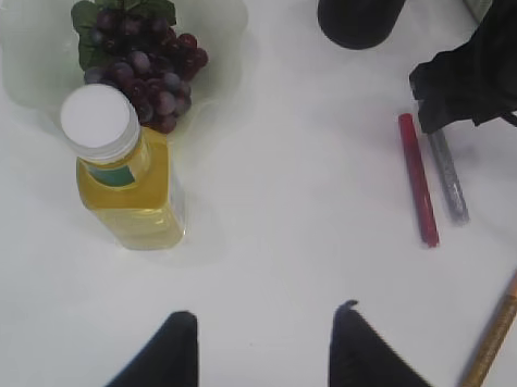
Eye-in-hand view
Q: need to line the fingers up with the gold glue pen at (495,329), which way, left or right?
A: My answer: right.
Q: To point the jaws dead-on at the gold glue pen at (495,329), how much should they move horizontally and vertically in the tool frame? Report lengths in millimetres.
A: It's 198 millimetres right and 183 millimetres down.
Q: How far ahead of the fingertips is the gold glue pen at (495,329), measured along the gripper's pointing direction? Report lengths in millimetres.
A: About 285 millimetres.
